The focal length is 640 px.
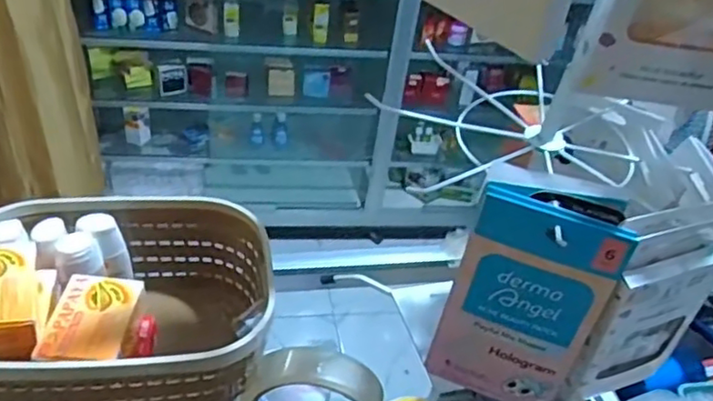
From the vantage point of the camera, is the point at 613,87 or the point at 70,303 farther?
the point at 70,303

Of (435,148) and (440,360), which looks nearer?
(440,360)

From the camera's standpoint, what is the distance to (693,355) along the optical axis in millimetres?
778

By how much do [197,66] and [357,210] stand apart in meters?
0.684

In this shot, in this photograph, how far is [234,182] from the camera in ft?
7.035

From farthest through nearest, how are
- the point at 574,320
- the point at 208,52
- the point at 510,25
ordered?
the point at 208,52 → the point at 574,320 → the point at 510,25

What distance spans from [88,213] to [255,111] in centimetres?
149.1

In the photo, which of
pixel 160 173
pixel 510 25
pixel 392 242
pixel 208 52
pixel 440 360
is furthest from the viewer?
pixel 392 242

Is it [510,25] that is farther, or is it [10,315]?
[10,315]

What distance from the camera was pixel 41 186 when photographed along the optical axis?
4.573 feet

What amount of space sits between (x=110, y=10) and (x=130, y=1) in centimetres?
5.9

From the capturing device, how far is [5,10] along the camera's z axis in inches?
47.47

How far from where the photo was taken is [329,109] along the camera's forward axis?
1956 mm

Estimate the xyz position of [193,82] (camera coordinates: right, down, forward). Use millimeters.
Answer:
(-471, -338, 1850)

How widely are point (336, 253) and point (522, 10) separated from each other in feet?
6.381

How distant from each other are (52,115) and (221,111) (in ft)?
2.006

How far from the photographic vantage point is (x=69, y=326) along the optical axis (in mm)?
406

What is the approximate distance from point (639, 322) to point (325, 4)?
61.62 inches

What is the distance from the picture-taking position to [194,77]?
1846mm

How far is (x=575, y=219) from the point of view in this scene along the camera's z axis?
33.3 cm

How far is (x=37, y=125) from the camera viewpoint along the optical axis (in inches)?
52.91

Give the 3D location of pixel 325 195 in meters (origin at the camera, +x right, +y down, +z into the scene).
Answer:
(-0.106, -0.013, 2.151)

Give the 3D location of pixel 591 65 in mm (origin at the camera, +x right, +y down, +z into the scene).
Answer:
(97, -56, 274)
